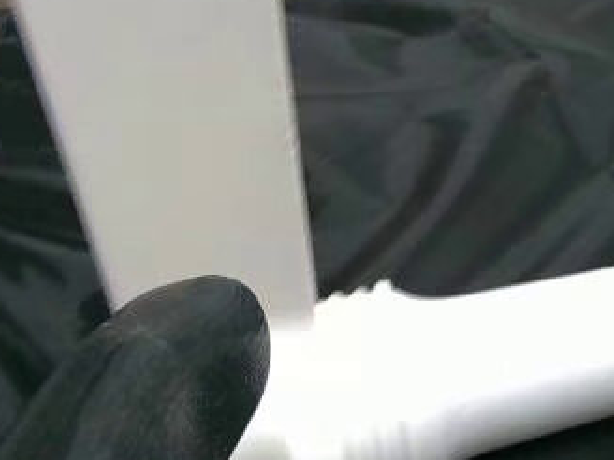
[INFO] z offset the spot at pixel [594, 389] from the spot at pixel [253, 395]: 2.3 in
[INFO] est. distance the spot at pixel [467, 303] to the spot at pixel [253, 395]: 3.2 in
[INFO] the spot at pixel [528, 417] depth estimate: 6.1 in
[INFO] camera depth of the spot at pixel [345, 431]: 5.9 in
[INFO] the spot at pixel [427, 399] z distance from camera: 6.0 in
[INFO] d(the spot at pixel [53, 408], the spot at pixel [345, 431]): 3.5 in
